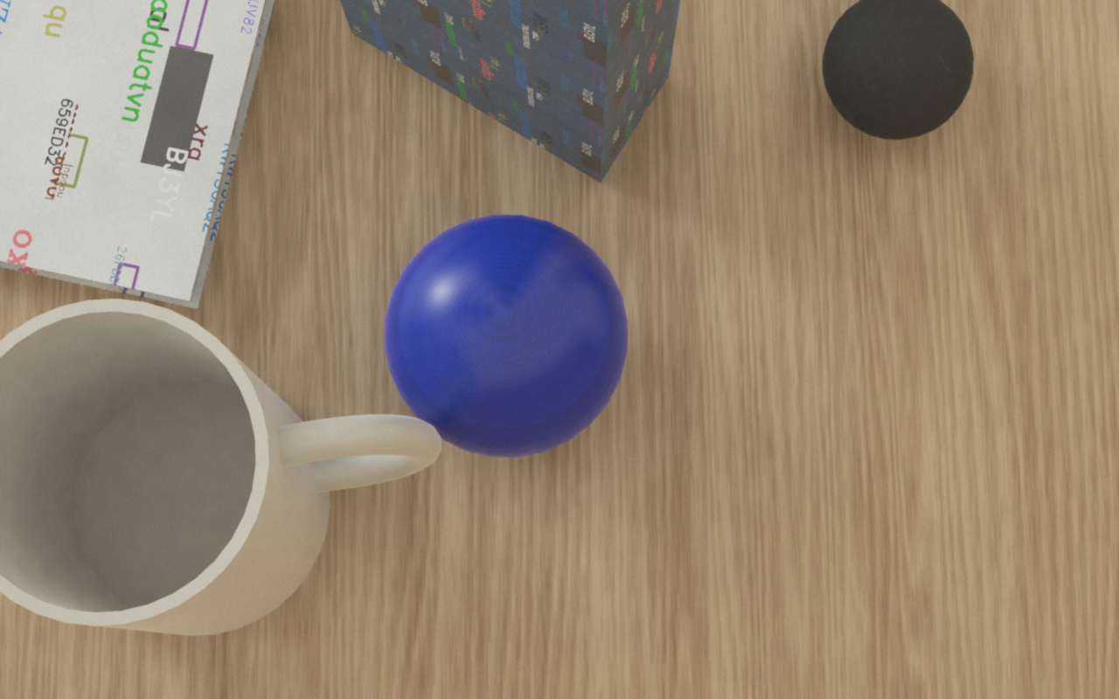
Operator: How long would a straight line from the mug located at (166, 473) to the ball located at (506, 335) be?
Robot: approx 0.121 m
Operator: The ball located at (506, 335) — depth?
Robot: Around 0.502 m.
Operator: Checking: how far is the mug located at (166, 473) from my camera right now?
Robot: Somewhere near 0.559 m.
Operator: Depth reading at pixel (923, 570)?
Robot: 0.557 m or so.
